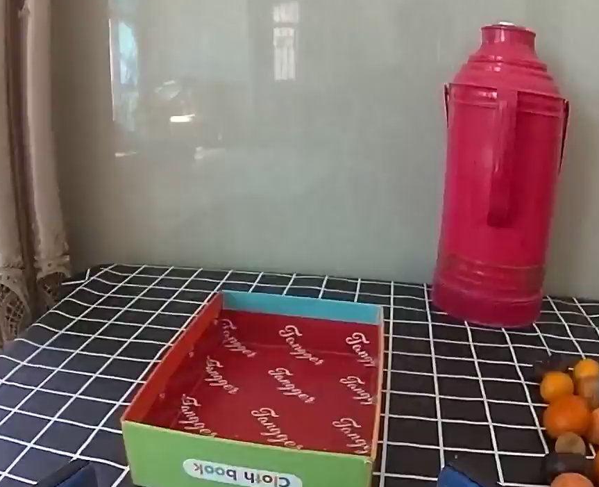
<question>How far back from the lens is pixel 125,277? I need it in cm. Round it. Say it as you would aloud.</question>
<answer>seventy-one centimetres</answer>
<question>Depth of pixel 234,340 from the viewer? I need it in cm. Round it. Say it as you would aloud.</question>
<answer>fifty-two centimetres</answer>
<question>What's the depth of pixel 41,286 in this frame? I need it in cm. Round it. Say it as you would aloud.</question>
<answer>seventy-two centimetres</answer>
